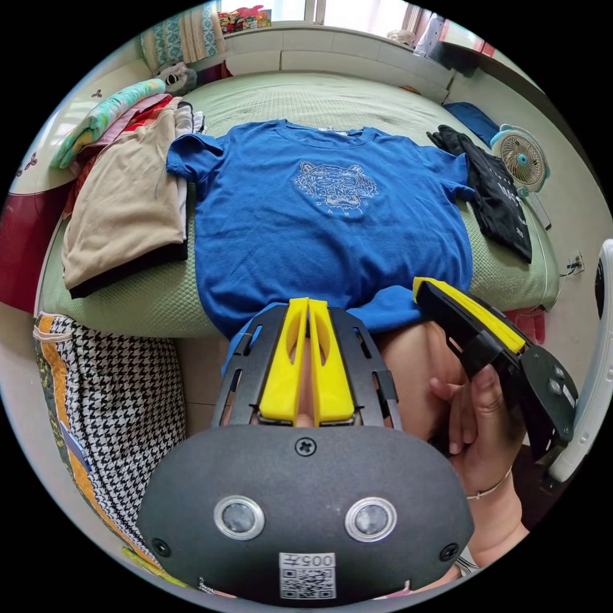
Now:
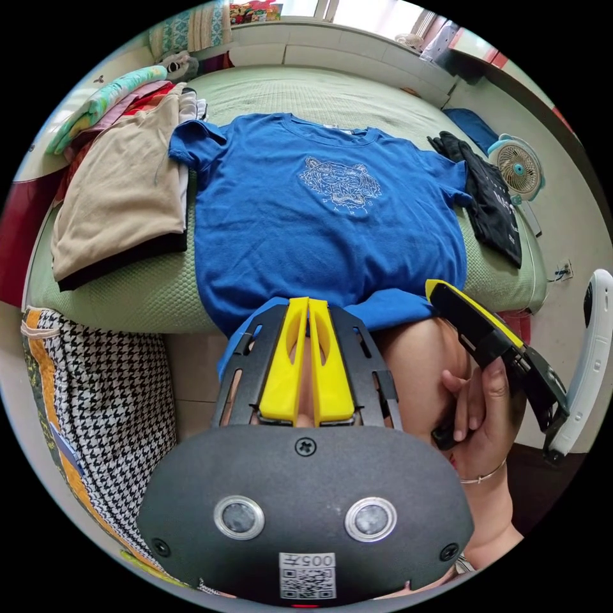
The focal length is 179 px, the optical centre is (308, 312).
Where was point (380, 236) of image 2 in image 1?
[377, 236]
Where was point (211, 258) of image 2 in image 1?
[210, 266]
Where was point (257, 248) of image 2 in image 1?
[253, 254]
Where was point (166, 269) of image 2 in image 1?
[169, 277]
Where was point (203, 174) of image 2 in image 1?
[201, 185]
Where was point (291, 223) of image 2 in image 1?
[286, 227]
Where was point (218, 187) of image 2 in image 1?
[216, 197]
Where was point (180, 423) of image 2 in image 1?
[190, 425]
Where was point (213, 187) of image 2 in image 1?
[211, 197]
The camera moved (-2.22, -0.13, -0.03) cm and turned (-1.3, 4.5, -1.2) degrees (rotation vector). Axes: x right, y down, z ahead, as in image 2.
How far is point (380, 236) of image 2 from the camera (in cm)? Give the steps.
Match in image 1: (377, 236)
Lens distortion: too large to triangulate
Estimated depth ≈ 22.2 cm
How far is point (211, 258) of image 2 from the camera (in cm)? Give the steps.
Match in image 1: (210, 266)
Lens distortion: too large to triangulate
Estimated depth ≈ 20.0 cm
